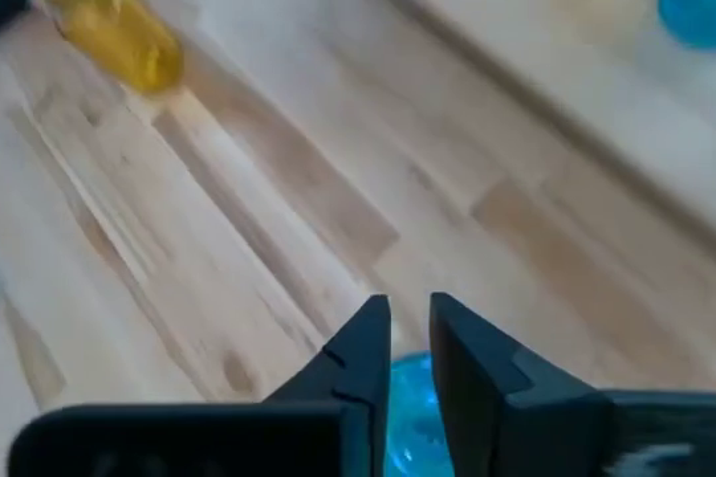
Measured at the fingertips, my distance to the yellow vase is 36 centimetres.
